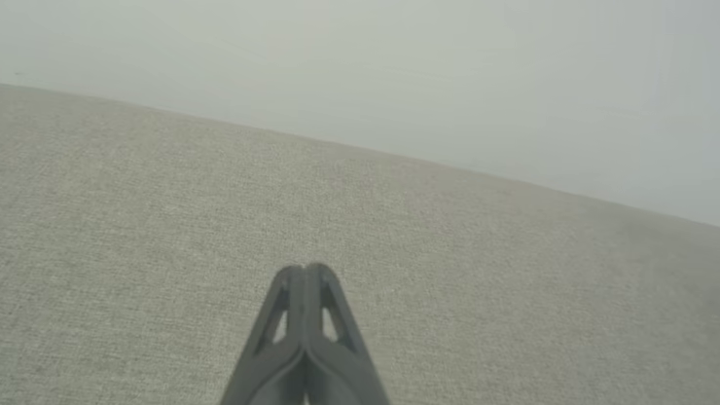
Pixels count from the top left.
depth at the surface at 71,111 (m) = 0.411
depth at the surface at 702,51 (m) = 0.670
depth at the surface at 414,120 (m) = 0.682
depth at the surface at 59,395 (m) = 0.180
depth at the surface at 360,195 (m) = 0.387
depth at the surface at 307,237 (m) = 0.316
